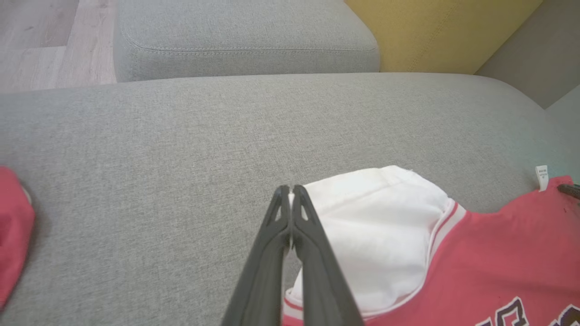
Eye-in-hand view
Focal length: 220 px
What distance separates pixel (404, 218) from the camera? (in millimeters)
The depth is 140 millimeters.
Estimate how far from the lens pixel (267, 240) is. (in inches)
2.9 inches.
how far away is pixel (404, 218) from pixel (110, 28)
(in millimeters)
Somewhere around 1259 millimeters.
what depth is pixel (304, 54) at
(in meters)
0.433 meters or so.
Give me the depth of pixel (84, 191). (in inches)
Approximately 6.3 inches.
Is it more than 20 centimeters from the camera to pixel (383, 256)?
nope
